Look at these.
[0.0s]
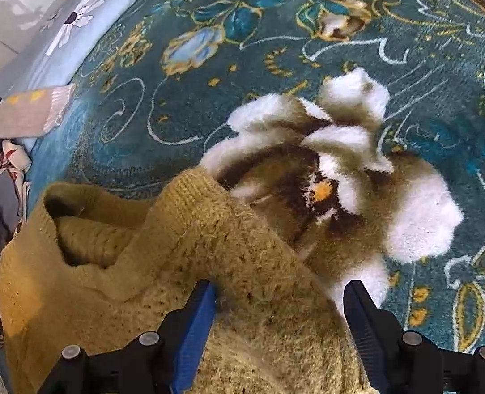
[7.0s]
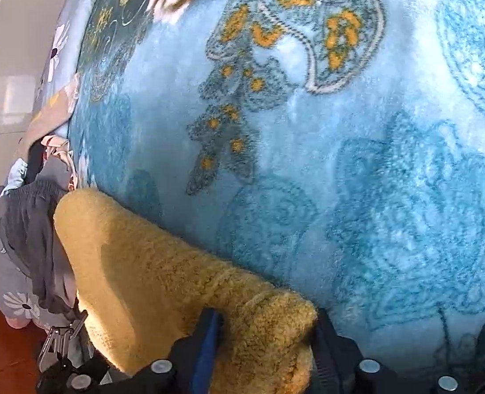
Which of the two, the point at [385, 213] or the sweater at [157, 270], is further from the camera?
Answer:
the sweater at [157, 270]
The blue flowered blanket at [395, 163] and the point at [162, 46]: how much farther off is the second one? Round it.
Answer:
5 in
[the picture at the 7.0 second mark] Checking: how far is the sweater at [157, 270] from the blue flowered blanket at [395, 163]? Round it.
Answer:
5 in
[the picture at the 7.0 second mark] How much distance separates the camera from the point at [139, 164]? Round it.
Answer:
9 in
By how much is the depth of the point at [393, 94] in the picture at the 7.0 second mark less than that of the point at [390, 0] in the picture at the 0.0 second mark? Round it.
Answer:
3 in
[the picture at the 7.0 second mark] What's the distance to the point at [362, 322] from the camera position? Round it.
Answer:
4 in
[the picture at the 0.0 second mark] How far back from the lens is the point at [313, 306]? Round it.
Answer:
4 in
